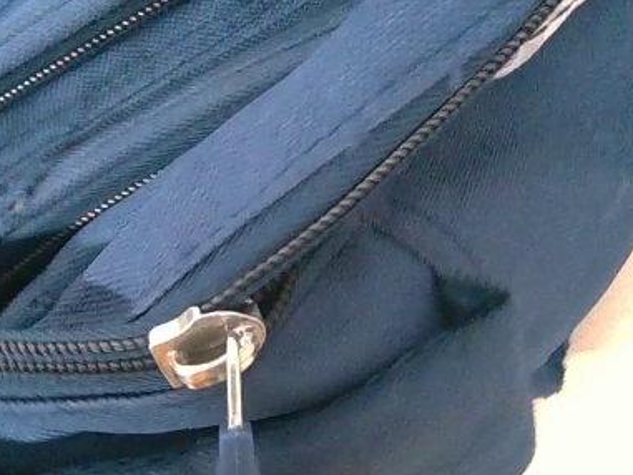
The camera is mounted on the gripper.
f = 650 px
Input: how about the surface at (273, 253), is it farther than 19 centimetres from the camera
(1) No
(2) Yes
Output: 1
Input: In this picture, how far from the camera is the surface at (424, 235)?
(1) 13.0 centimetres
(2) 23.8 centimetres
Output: 1
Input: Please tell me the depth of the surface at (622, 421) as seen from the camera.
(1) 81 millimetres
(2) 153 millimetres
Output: 2
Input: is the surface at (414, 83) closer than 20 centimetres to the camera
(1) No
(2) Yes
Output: 2
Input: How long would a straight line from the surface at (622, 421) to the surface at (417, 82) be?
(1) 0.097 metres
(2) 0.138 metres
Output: 1
